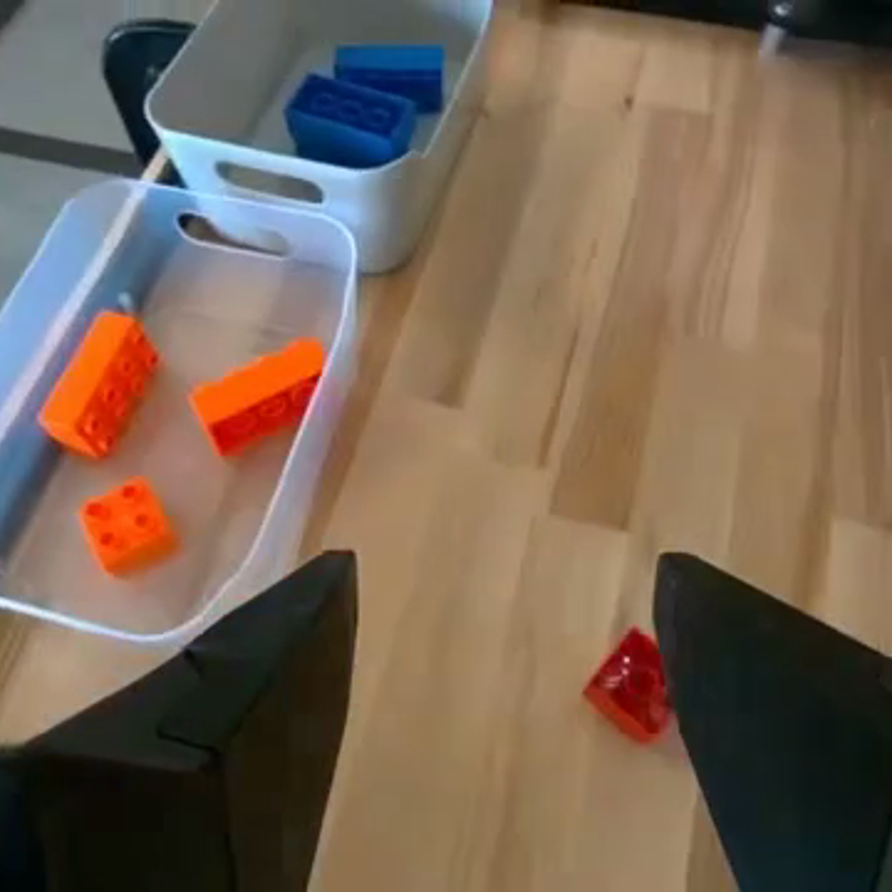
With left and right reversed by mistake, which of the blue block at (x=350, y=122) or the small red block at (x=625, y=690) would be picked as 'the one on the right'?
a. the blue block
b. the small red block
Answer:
a
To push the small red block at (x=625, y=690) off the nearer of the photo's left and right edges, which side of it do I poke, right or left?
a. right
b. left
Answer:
b
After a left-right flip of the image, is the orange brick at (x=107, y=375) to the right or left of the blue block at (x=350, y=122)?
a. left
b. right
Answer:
b
